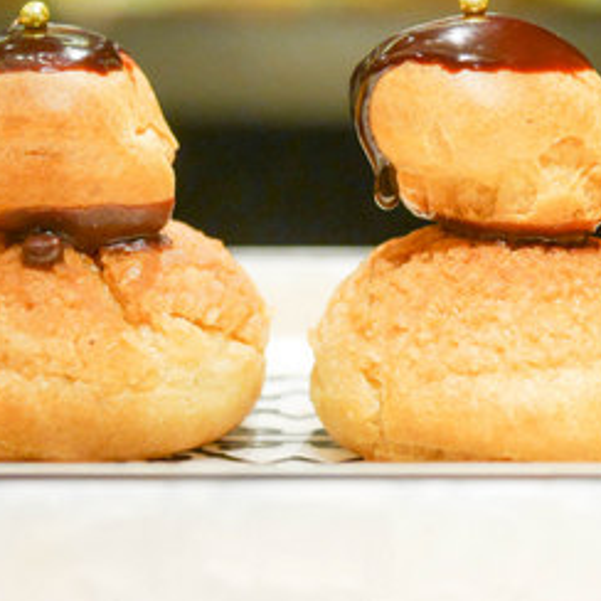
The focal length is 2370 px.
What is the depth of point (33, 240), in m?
0.40
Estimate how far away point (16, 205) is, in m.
0.40
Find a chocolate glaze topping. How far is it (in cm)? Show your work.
Pixel: (454, 57)
Opposite edges: (355, 119), (540, 28)
Span in the image = sqrt((540 - 355)^2 + (119 - 28)^2) = 206 px
Real span ≈ 3.4 cm
Distance from the camera = focal length * real span / span in the image = 2370 * 3.4 / 206 = 39.1 cm
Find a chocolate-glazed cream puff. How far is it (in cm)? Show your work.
Pixel: (508, 267)
Opposite edges: (439, 20), (557, 459)
Span in the image = sqrt((557 - 439)^2 + (459 - 20)^2) = 455 px
Real span ≈ 7.5 cm
Distance from the camera = focal length * real span / span in the image = 2370 * 7.5 / 455 = 39.1 cm
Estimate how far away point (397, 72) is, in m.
0.39
